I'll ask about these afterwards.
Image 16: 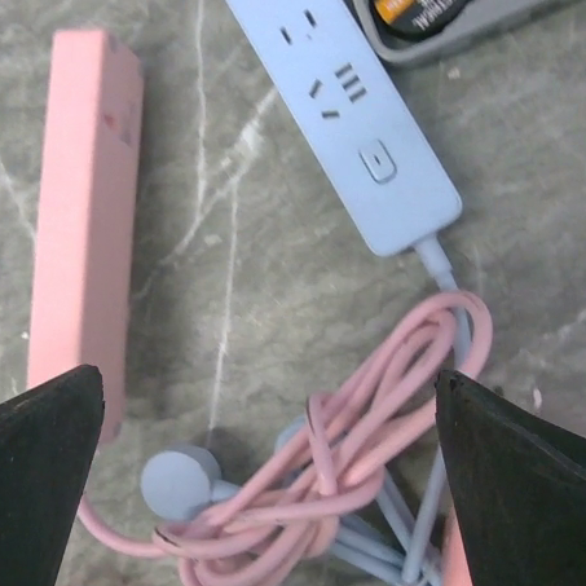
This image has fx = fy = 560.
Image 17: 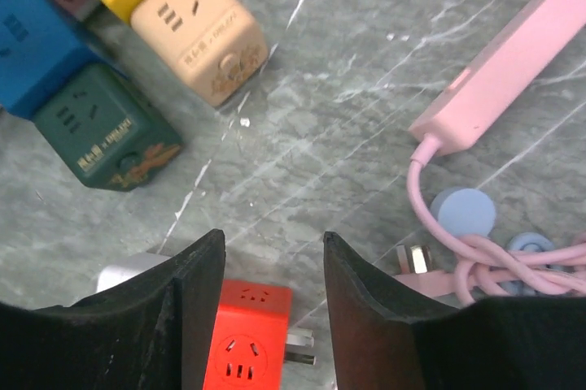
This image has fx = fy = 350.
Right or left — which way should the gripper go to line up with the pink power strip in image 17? Right.
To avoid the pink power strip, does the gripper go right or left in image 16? Right.
